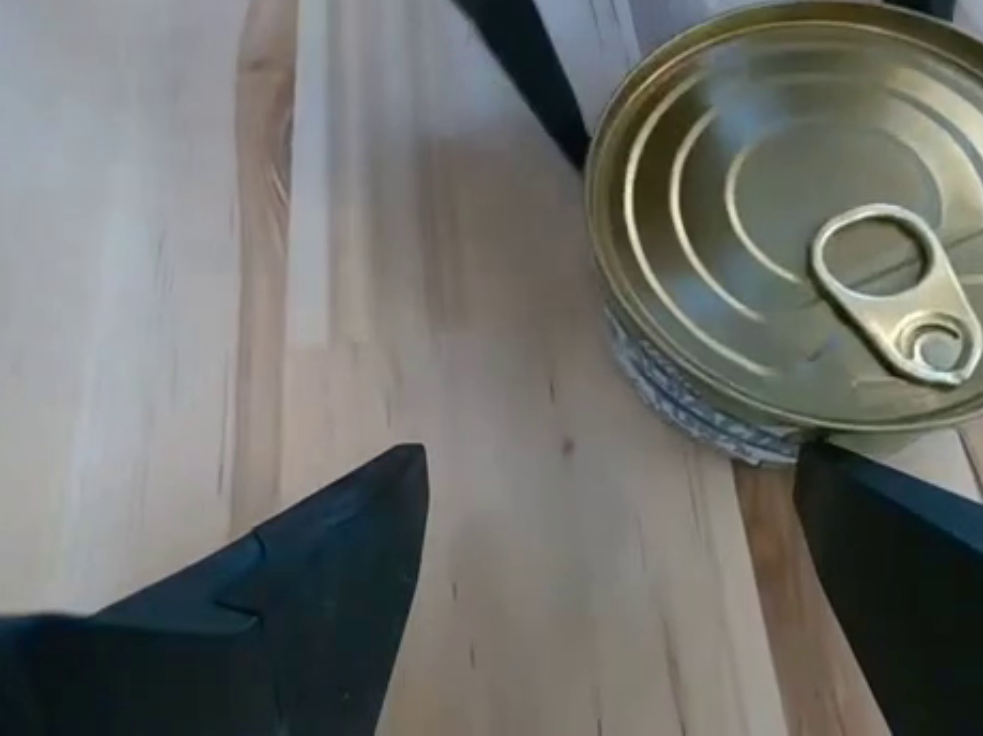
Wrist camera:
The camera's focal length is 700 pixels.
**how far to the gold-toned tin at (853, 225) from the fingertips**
roughly 5.3 centimeters

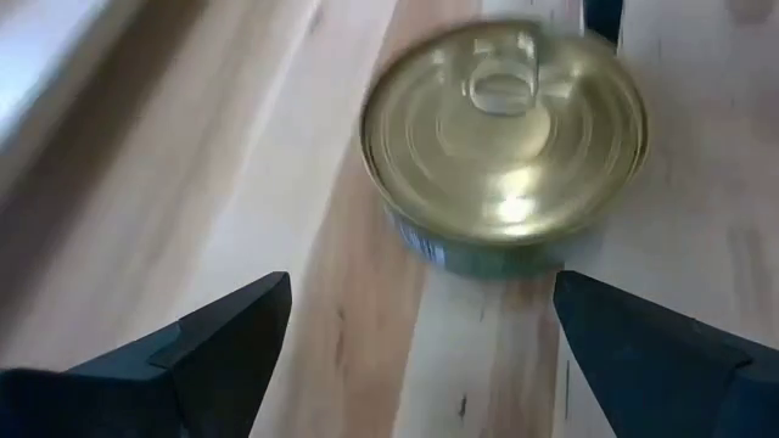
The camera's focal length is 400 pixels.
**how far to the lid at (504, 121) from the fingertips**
roughly 5.6 centimeters

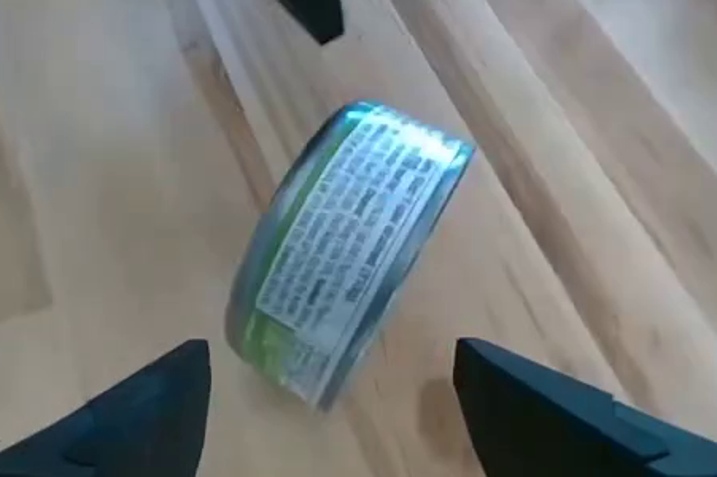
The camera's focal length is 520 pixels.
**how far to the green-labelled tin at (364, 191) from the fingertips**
roughly 3.8 centimeters

